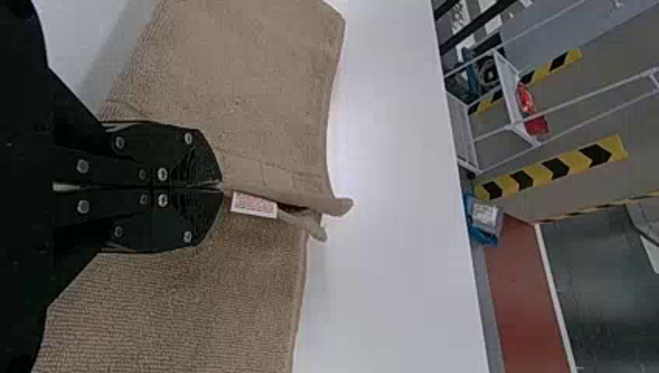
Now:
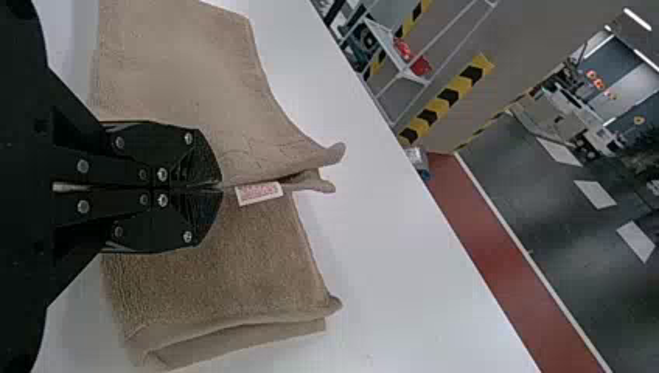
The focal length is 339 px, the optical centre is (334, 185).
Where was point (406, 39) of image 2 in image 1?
[532, 89]
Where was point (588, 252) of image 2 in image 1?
out of view
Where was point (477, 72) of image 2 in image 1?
[603, 155]
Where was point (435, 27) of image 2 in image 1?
[573, 86]
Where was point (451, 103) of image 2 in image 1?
[556, 176]
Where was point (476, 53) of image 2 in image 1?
[611, 134]
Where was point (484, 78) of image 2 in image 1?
[607, 164]
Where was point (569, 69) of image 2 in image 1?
out of view
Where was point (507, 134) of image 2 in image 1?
[605, 223]
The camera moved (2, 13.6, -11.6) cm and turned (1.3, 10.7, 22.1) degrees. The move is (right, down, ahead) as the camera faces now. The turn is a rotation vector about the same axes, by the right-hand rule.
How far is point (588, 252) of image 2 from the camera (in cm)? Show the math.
Same point in image 1: out of view, so can't triangulate
Depth by eye ≈ 355.7 cm
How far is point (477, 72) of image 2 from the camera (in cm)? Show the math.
Same point in image 1: (603, 155)
Lens distortion: small
Corrected for the turn = (603, 155) rotated by (-1.3, -10.7, -22.1) degrees = (488, 89)
Disparity in y = 89 - 72 = 17 px
Pixels from centre = 89 - 185 = -96 px
Depth = (focal length × move down - pixels from centre × move ahead) / disparity = (339 × 13.6 - (-96) × (-11.6)) / 17 = (4610.4 - 1113.6) / 17 = 3496.8 / 17 = 205.7 cm
